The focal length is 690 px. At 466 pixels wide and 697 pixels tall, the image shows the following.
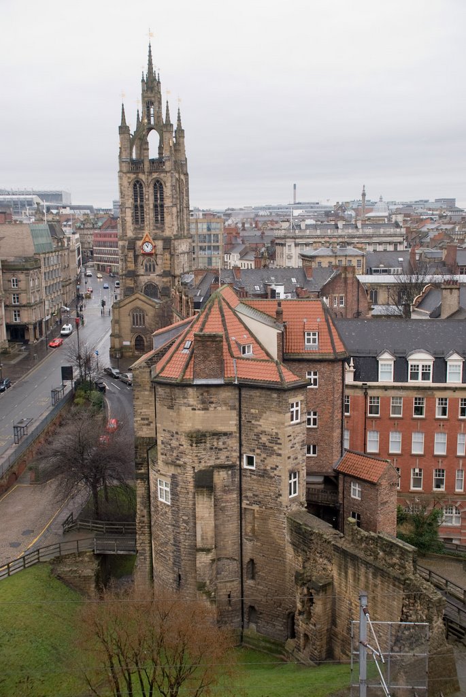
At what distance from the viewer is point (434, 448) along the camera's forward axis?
4884 cm

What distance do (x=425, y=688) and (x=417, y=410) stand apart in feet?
82.9

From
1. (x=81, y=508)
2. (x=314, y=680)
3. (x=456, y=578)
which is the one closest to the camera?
(x=314, y=680)

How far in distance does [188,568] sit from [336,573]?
8.06 meters

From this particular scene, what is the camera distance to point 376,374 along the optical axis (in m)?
49.3

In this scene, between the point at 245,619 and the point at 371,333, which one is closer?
the point at 245,619

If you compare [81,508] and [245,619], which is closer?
[245,619]

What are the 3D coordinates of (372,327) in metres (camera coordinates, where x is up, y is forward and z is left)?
(1.57, 52.03, -10.56)

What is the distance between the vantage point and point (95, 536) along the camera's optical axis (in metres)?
42.7

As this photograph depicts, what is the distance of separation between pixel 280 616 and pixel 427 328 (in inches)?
991

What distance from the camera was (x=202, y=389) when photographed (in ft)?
114

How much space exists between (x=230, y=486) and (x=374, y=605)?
9348 mm

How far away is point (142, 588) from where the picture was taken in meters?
36.6

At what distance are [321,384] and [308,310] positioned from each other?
493 cm

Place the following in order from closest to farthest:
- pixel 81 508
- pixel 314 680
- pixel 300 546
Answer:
pixel 314 680 → pixel 300 546 → pixel 81 508

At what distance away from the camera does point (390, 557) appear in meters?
30.0

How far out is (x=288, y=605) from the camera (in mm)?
34969

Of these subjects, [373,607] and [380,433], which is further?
[380,433]

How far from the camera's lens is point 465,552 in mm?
43844

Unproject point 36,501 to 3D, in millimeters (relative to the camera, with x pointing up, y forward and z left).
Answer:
(-11026, 49625, 14194)

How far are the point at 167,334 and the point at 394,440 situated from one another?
1812 cm

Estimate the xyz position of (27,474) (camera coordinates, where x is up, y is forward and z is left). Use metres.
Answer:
(-10.04, 54.69, 16.35)

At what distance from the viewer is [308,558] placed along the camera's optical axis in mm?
33312
